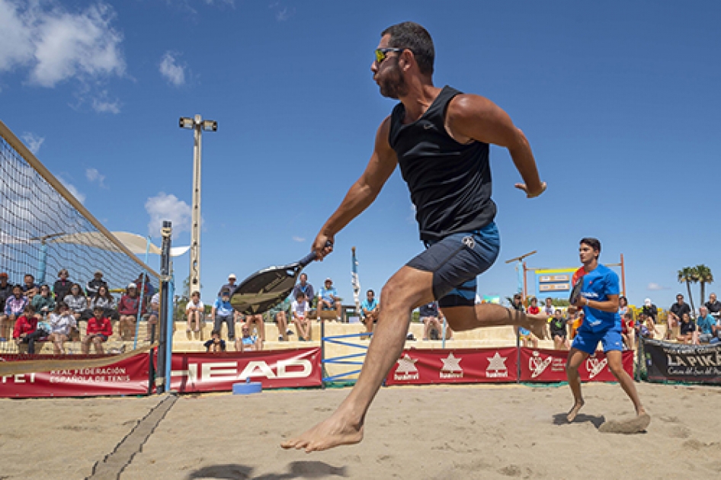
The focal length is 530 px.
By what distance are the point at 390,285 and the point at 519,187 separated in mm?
1219

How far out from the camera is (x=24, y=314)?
282 inches

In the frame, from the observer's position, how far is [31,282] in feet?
15.9

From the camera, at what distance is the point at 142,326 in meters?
10.6

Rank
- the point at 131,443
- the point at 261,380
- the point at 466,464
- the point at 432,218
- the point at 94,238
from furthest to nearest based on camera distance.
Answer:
the point at 261,380
the point at 94,238
the point at 131,443
the point at 466,464
the point at 432,218

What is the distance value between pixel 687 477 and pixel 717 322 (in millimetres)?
14377

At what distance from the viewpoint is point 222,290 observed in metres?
12.1

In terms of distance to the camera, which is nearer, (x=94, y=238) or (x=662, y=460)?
(x=662, y=460)

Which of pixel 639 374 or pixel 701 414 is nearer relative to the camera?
pixel 701 414

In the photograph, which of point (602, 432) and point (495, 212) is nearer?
point (495, 212)

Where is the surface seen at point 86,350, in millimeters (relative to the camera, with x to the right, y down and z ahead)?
(-4181, 1680, 8023)

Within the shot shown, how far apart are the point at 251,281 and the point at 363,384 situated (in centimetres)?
114

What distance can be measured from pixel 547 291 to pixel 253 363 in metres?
15.9

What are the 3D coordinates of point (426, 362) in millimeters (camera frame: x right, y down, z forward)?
(1287, 2388, 10266)

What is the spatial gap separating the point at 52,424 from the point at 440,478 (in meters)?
4.30

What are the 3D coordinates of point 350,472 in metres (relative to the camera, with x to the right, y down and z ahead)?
(-0.07, 1.60, 3.60)

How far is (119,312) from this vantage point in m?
9.68

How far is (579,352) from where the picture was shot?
5609 mm

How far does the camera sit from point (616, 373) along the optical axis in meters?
5.36

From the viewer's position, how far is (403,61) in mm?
2609

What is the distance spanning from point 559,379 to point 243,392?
20.8 feet

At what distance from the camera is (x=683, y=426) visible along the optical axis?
217 inches

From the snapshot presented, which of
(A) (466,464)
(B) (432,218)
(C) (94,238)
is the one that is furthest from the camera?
(C) (94,238)
